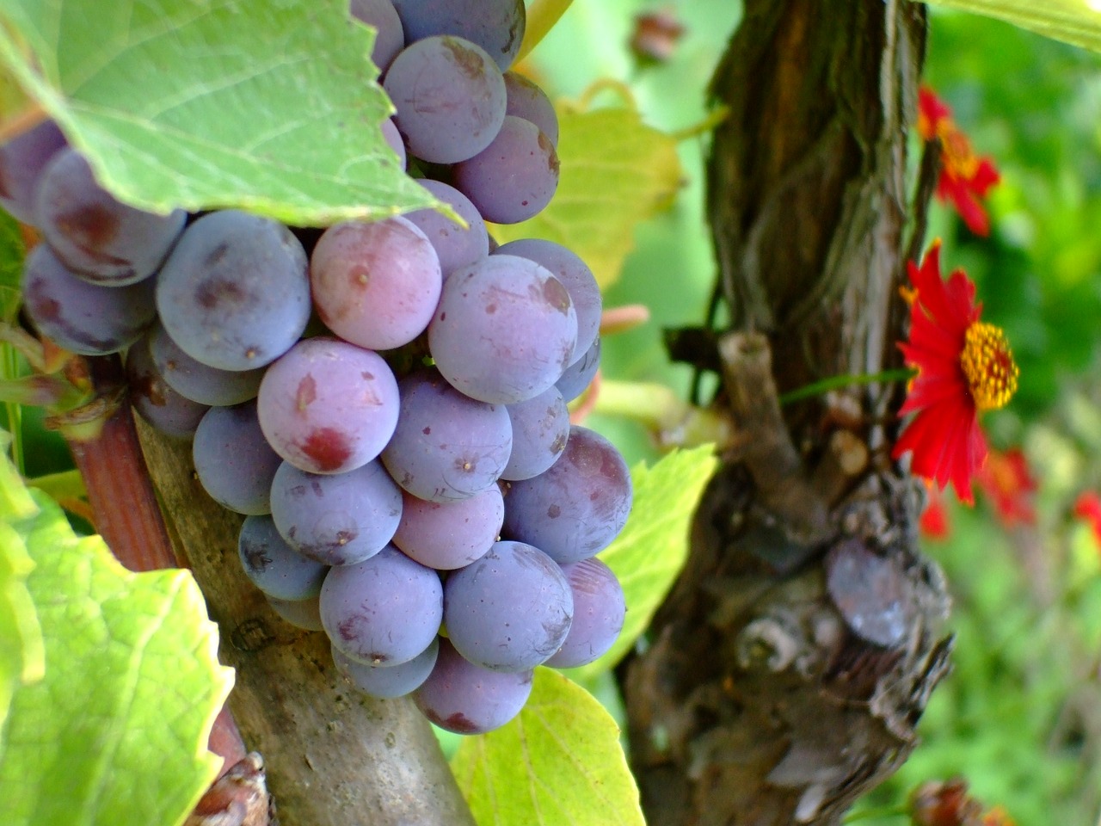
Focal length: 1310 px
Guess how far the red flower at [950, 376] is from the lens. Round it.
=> 23 centimeters
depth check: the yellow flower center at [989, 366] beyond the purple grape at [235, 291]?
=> yes
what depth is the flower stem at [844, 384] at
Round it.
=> 23 centimeters
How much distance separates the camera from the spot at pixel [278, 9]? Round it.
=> 14 centimeters
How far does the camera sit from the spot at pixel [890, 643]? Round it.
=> 22 centimeters
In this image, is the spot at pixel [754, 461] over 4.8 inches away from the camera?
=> yes
